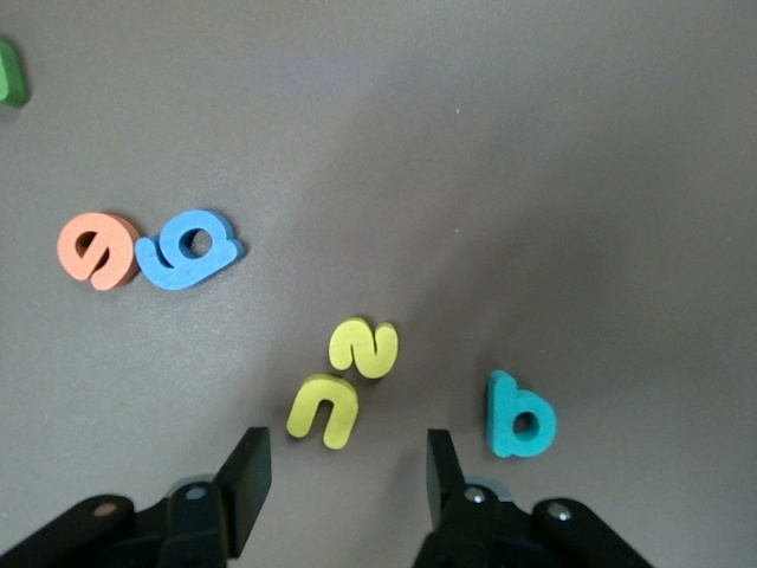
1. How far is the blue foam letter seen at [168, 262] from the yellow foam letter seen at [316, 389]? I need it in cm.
7.0
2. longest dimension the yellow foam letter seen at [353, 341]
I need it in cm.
2.5
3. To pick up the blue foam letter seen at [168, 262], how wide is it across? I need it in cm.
2.3
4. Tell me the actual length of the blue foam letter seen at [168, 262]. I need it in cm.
3.5
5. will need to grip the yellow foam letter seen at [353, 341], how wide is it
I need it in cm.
1.7
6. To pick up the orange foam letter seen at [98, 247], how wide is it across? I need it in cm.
2.7
